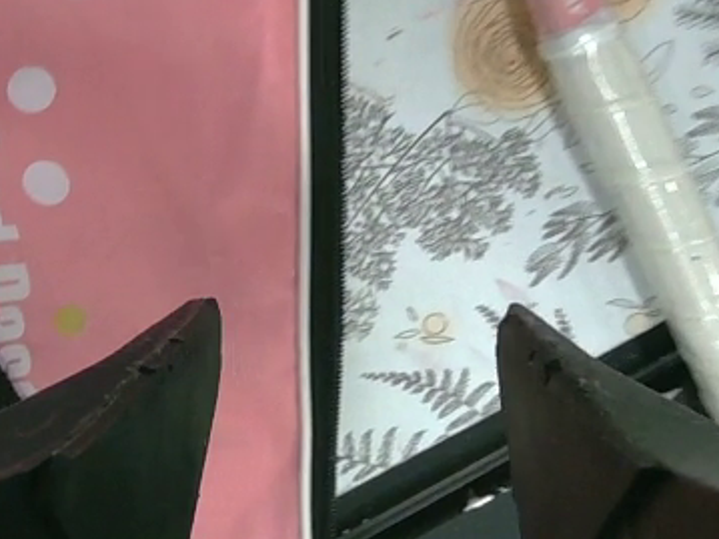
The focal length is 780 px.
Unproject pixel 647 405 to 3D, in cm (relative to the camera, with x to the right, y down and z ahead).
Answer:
(3.5, 1.6, 9.5)

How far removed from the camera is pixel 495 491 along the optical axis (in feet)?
0.89

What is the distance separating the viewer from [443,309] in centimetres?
25.3

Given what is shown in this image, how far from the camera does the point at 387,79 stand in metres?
0.23

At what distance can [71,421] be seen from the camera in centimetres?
8.9

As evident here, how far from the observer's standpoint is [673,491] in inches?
2.65

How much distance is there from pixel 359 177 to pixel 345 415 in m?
0.08

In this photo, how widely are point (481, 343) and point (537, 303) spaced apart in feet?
0.08

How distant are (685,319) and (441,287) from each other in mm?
83

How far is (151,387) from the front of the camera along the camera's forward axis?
10.4 centimetres

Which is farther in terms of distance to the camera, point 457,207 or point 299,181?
point 457,207

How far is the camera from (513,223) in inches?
9.93

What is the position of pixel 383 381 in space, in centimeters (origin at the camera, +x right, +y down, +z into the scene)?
(0.8, 3.6, 25.4)

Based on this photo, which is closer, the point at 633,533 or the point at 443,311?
the point at 633,533

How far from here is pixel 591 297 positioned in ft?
0.87

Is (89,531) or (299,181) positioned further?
(299,181)

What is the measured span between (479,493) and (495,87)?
136mm

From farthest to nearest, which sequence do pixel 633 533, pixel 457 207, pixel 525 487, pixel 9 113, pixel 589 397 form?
pixel 457 207, pixel 9 113, pixel 525 487, pixel 589 397, pixel 633 533

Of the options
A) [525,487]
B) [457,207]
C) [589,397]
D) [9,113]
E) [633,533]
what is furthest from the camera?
[457,207]

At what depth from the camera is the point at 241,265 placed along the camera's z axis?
8.32 inches

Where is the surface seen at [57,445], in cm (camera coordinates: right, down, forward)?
(-3.1, 1.8, 8.2)

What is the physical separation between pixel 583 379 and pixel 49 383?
15.8 cm

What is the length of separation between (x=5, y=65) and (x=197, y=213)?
61 millimetres
